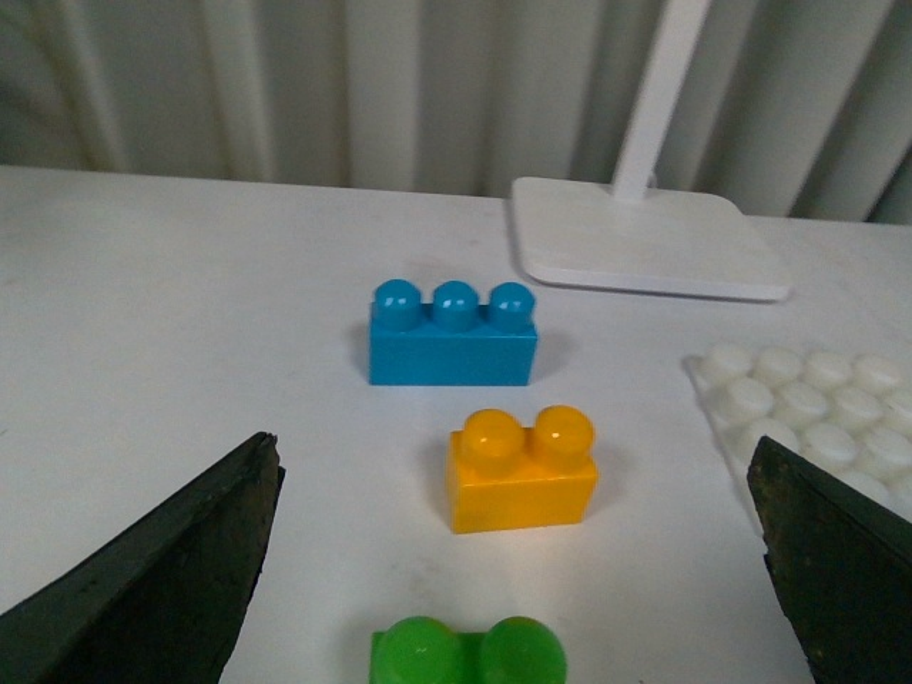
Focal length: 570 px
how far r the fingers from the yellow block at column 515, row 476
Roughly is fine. 0.15 m
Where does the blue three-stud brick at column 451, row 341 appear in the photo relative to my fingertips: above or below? above
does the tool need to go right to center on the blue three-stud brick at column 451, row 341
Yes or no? no
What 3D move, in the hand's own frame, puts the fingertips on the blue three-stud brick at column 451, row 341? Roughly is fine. left: 0.01 m, down: 0.09 m and forward: 0.20 m
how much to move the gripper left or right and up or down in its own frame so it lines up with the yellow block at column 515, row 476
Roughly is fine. right: 0.02 m and down: 0.10 m
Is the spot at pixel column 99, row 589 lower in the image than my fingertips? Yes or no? yes
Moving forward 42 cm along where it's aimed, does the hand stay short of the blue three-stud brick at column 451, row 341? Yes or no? no
